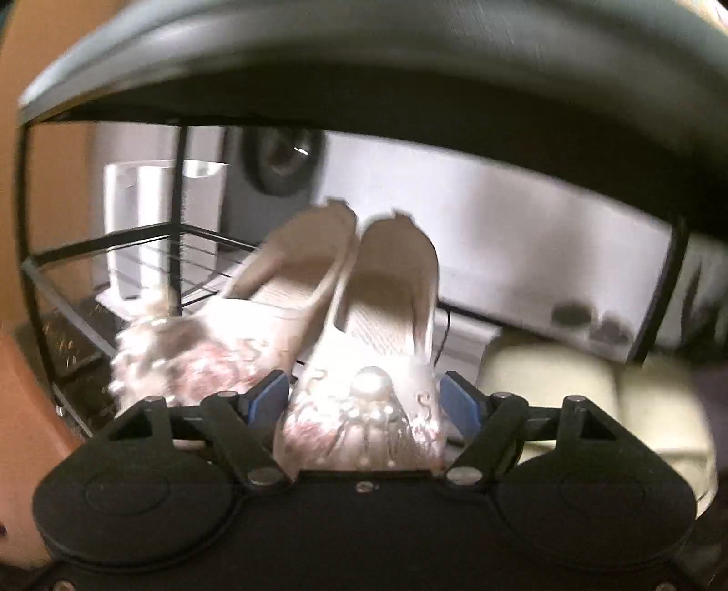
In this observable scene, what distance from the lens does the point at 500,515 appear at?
44mm

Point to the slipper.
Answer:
(364,409)

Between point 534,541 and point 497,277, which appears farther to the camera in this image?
point 497,277

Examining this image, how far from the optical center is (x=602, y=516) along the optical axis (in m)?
0.038

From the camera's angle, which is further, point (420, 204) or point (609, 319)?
point (420, 204)

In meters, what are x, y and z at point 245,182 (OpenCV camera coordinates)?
(-0.447, -0.431, 1.157)

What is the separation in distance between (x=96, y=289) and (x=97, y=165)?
330 millimetres

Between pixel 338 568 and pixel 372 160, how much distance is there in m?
1.583

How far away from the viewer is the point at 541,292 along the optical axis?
53.54 inches

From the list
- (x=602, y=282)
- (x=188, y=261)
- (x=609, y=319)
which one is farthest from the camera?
(x=602, y=282)

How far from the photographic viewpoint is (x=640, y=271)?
45.10 inches

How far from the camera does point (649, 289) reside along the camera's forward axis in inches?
45.12

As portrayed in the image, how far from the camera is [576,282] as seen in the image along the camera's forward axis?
1.285m

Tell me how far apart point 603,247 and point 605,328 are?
1.297 ft

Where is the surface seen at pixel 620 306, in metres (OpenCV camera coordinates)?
(1.150, 0.032, 1.223)

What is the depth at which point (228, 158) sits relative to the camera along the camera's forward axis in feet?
3.405

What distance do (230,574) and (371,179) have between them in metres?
1.576

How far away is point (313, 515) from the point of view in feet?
0.153
